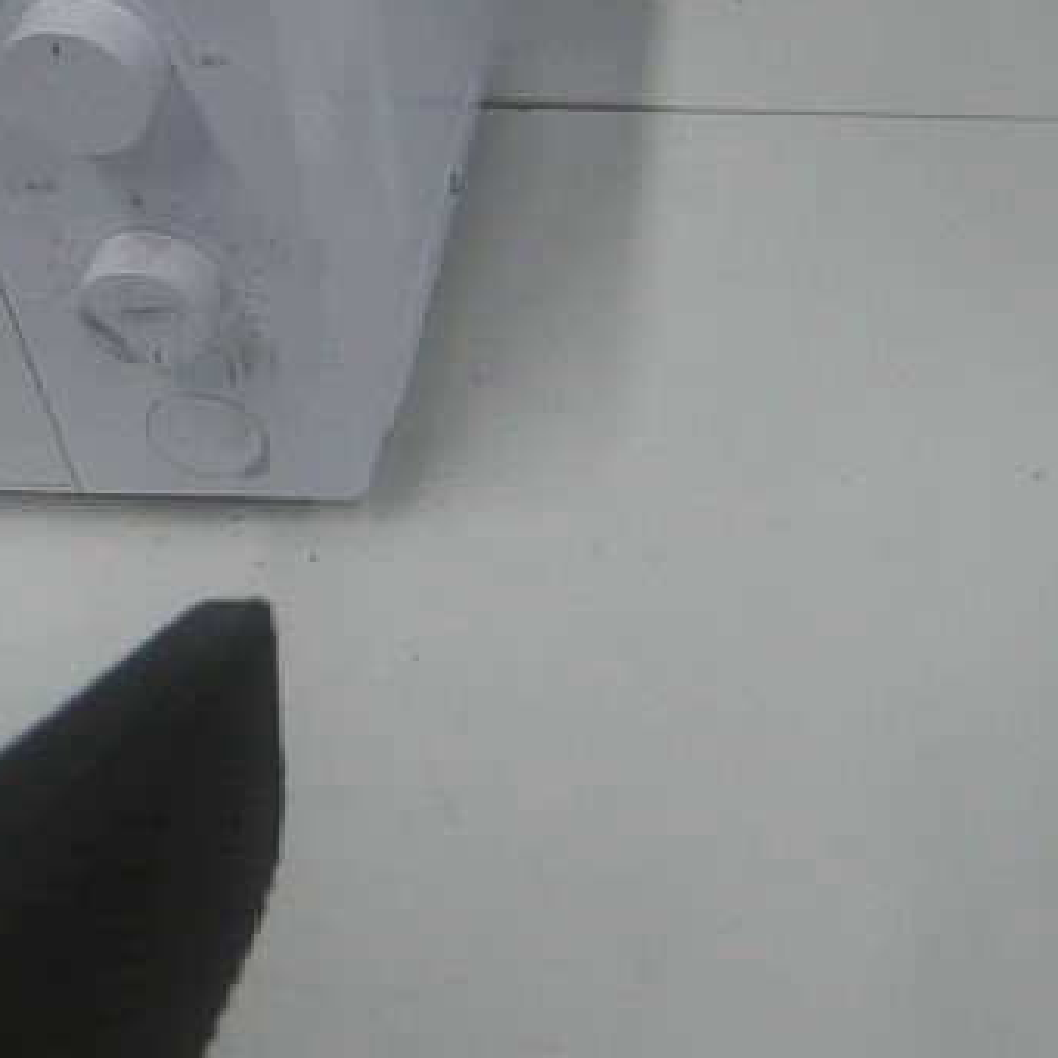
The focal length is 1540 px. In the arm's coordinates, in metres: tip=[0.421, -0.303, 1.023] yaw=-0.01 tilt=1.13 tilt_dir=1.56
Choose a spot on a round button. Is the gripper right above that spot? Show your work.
Round button: at (85, 69)
Where the gripper would land: below the picture
Gap right in the picture ≈ -0.143 m
Gap up in the picture ≈ 0.240 m
Picture right, in the arm's axes = (cos(yaw), sin(yaw)) = (cos(-0.01), sin(-0.01)) = (1.000, -0.010)
Picture up, in the arm's axes = (-sin(yaw), cos(yaw)) = (0.010, 1.000)
Move = gap right × picture right + gap up × picture up = -0.143 × (1.000, -0.010) + 0.240 × (0.010, 1.000) = (-0.141, 0.241) m
New position = tip + move = (0.421, -0.303) + (-0.141, 0.241) = (0.280, -0.062) m
Length of the move = √((-0.141)² + 0.241²) = 0.279 m
Lined up (within 0.02 m)? 0.279 ≥ 0.02, so no
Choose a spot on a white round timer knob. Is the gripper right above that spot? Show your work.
White round timer knob: at (153, 302)
Where the gripper would land: below the picture
Gap right in the picture ≈ -0.143 m
Gap up in the picture ≈ 0.234 m
Picture right, in the arm's axes = (cos(yaw), sin(yaw)) = (cos(-0.01), sin(-0.01)) = (1.000, -0.010)
Picture up, in the arm's axes = (-sin(yaw), cos(yaw)) = (0.010, 1.000)
Move = gap right × picture right + gap up × picture up = -0.143 × (1.000, -0.010) + 0.234 × (0.010, 1.000) = (-0.141, 0.235) m
New position = tip + move = (0.421, -0.303) + (-0.141, 0.235) = (0.280, -0.068) m
Length of the move = √((-0.141)² + 0.235²) = 0.274 m
Lined up (within 0.02 m)? 0.274 ≥ 0.02, so no
